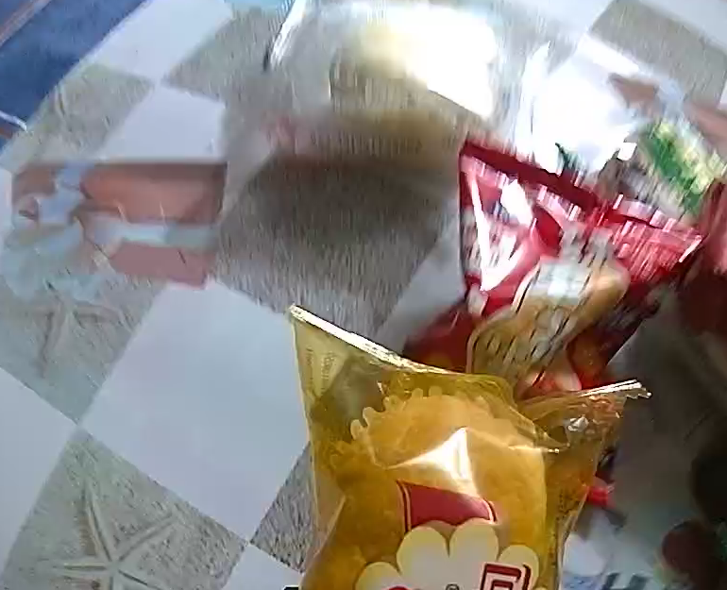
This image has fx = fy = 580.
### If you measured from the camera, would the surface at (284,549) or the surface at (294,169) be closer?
the surface at (284,549)

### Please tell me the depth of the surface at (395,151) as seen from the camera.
178 mm

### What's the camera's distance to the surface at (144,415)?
162 mm

